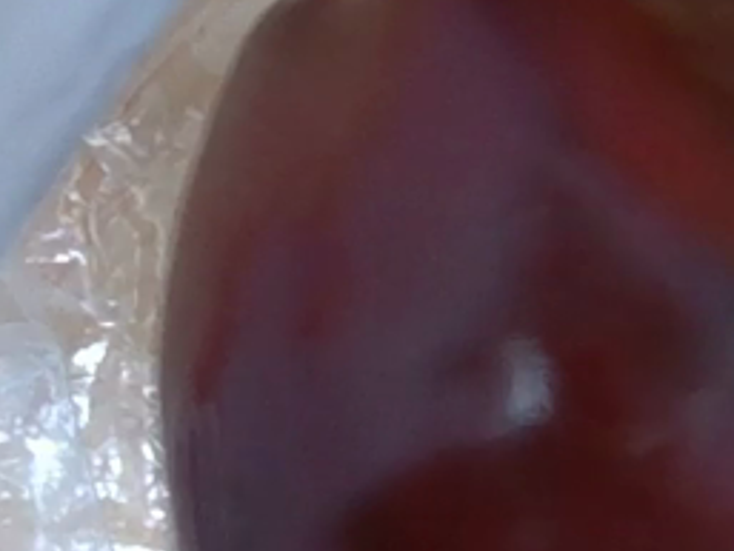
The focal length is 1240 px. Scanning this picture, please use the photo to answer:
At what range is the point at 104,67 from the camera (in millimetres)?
155

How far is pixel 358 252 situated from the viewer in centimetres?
10.3

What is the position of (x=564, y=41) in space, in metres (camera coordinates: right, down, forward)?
(0.016, -0.019, 0.103)

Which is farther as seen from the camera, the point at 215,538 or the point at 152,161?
the point at 152,161

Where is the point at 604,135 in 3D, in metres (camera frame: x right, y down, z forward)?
(0.019, -0.011, 0.099)

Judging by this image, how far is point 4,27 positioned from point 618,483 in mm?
94

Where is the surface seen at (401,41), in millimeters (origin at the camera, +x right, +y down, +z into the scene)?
(3, -20, 109)

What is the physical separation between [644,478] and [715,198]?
0.02 m

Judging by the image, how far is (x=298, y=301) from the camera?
0.10 m

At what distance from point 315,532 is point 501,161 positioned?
34mm

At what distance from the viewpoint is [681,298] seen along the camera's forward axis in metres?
0.10

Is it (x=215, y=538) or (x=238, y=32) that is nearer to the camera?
(x=215, y=538)

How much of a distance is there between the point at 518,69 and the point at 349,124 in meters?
0.01

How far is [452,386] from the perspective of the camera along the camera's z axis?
0.318 feet

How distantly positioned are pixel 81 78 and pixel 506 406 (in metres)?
0.08

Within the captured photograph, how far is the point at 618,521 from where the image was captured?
0.10 meters

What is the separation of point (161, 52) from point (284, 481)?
0.208 ft

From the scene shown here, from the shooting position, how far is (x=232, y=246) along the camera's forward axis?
116mm

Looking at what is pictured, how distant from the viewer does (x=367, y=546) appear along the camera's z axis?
0.10m

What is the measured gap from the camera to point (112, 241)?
6.08 inches
